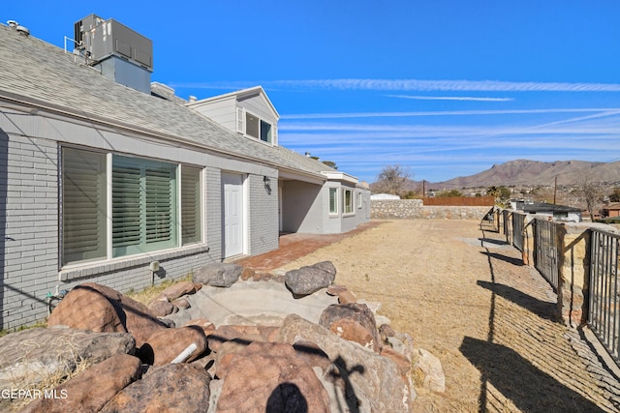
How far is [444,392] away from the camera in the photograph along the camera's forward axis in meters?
3.10

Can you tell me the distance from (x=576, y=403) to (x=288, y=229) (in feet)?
46.0

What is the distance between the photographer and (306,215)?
15734 mm

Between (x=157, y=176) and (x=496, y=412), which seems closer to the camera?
(x=496, y=412)

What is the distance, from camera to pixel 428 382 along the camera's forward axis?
127 inches

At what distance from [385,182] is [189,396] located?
54.9 meters

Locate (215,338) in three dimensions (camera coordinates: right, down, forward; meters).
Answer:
(-1.19, 1.66, 3.59)

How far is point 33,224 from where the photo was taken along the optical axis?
4.19 m

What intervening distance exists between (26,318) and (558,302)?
8285 mm

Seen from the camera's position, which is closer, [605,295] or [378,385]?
[378,385]

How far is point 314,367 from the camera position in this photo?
2.69 metres

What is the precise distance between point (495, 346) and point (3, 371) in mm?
5316

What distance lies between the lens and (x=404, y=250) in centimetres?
1112

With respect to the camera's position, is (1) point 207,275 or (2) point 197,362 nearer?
(2) point 197,362

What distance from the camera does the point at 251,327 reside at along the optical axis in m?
4.34

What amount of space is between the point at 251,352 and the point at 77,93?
6.16 meters

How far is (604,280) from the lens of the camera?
159 inches

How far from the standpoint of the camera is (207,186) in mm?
7473

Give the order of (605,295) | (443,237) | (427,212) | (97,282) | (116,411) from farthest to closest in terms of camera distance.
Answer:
1. (427,212)
2. (443,237)
3. (97,282)
4. (605,295)
5. (116,411)

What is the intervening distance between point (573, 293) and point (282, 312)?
15.8 ft

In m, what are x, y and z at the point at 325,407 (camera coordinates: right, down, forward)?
(0.12, 1.56, 2.21)

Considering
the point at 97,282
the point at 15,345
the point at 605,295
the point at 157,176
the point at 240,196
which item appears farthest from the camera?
the point at 240,196

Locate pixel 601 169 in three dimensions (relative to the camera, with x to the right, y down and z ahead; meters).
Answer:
(80.88, -10.23, 79.44)
